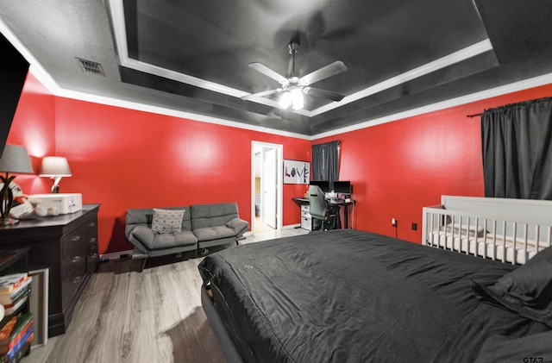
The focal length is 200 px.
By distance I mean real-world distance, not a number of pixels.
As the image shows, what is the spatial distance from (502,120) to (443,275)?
2.72 m

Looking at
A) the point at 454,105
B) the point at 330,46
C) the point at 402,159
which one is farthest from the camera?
the point at 402,159

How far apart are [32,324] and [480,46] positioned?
474 centimetres

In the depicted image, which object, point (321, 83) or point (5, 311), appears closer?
point (5, 311)

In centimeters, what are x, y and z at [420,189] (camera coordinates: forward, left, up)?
(344, -252, -14)

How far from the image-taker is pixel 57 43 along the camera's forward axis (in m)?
1.81

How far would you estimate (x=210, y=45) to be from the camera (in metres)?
2.18

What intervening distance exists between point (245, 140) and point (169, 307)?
332cm

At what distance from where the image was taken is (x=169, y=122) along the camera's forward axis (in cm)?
357

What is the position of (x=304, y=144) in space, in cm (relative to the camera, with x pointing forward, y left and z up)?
(551, -81, 103)

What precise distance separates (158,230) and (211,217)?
2.94 ft

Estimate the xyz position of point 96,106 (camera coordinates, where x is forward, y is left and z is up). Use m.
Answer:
(3.01, 2.74, 1.14)

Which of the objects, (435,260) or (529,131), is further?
(529,131)

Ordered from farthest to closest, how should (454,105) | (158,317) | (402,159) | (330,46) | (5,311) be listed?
(402,159) > (454,105) > (330,46) > (158,317) > (5,311)

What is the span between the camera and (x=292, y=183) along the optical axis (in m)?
5.30

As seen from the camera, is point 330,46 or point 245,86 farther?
point 245,86

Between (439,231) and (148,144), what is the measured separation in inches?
180

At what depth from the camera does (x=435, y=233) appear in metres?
2.56

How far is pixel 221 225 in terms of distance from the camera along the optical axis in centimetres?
375

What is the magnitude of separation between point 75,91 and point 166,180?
68.5 inches

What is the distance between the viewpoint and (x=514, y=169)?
253 centimetres

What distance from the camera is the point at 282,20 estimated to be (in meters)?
1.84

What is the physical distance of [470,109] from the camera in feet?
9.48
